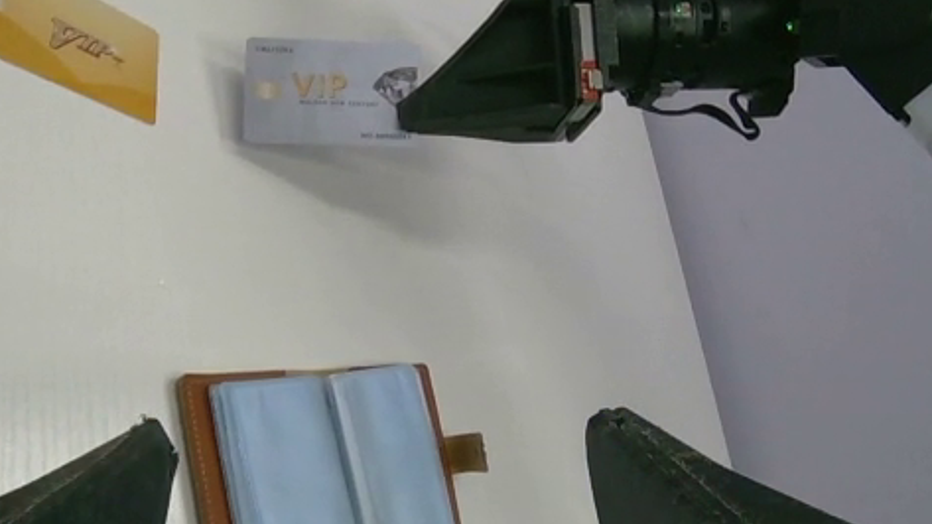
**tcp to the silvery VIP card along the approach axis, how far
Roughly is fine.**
For the fingertips to be even with the silvery VIP card, the arm must advance 26 centimetres.

